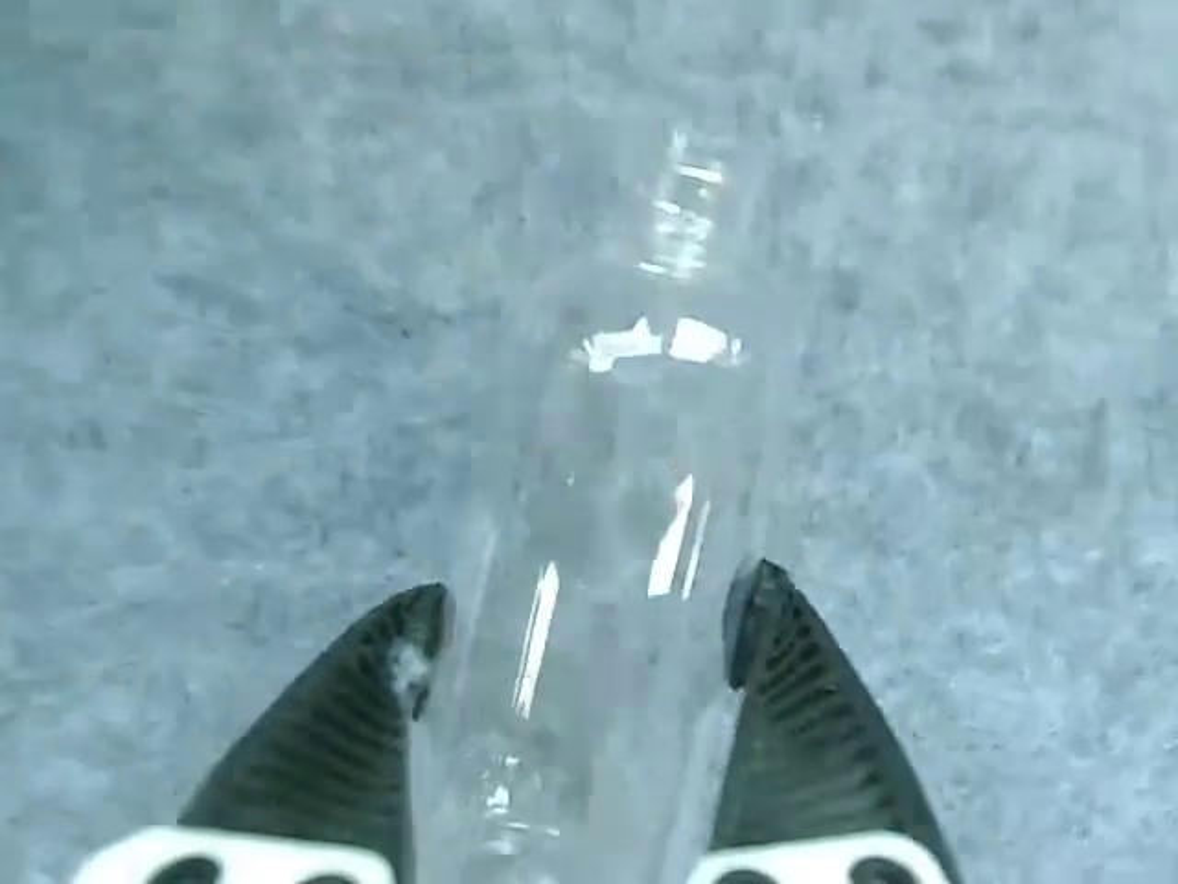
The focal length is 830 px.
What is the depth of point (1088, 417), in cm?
16.0
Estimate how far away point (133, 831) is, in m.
0.145
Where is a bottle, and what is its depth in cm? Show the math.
Pixel: (582, 680)
Edge pixels: (503, 489), (756, 550)
Size in the image = √((756 − 503)² + (550 − 489)²) = 260 px
Real size ≈ 4.6 cm
Depth = focal length × real size / size in the image = 830 × 4.6 / 260 = 14.7 cm
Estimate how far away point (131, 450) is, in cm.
13.8
